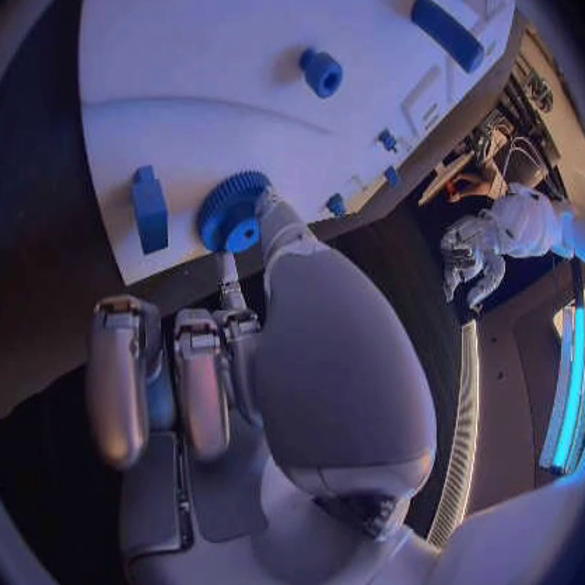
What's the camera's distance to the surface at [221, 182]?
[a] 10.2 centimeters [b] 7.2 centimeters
a
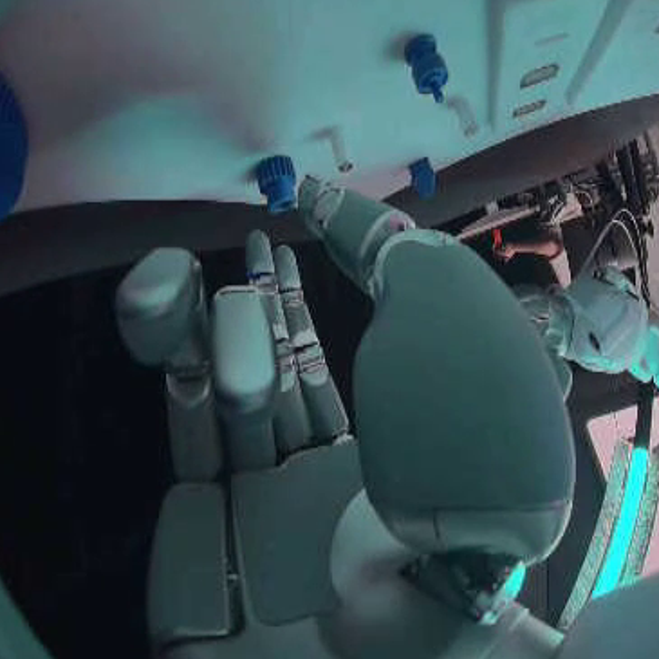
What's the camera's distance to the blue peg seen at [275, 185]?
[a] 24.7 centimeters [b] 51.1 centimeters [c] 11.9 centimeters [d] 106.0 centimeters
c
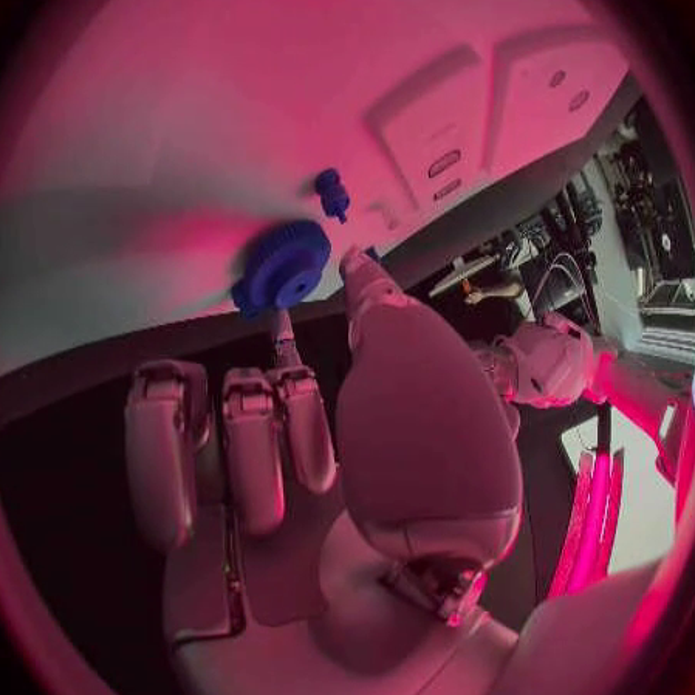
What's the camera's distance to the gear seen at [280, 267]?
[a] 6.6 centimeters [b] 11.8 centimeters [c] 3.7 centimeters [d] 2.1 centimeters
b
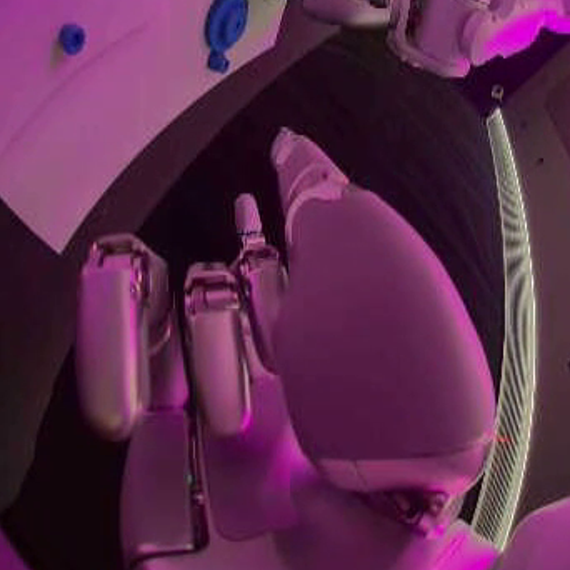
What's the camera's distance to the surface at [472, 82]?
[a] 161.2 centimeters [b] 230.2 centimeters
a
